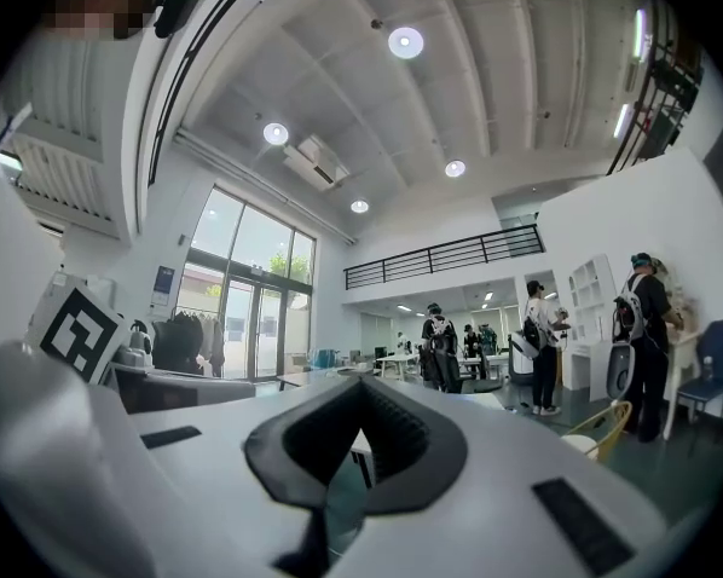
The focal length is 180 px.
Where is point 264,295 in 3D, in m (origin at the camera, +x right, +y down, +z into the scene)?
(-2.439, 0.164, 4.260)

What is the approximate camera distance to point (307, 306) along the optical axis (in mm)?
5369

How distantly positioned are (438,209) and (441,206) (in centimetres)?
16.1

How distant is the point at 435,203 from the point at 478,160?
2.090m

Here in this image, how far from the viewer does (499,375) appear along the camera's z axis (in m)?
3.388

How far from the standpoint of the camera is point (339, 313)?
6126 mm

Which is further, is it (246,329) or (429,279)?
(429,279)

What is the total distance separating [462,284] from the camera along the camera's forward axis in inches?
168.03

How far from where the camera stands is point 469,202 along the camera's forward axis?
4.656 meters

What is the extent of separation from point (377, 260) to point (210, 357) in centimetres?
515.6

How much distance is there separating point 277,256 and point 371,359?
5233 millimetres

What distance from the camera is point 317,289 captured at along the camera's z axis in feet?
17.957

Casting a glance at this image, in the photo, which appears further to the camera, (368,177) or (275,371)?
(368,177)

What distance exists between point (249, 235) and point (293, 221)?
1412 millimetres

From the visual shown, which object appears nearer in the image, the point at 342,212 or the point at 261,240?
the point at 261,240

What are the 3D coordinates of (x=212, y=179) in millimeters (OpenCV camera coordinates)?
(-3395, -2491, 3098)

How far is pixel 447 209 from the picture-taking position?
5.021 meters

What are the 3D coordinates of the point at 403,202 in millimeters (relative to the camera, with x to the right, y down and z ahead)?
(1438, -2996, 5887)

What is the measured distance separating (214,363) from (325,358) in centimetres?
230.6

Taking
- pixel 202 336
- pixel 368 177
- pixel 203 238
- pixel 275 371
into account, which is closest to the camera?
pixel 202 336

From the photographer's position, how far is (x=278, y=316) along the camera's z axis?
4512mm

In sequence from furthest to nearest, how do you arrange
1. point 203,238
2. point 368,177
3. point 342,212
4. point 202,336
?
point 342,212, point 368,177, point 203,238, point 202,336

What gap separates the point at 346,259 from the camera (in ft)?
22.778
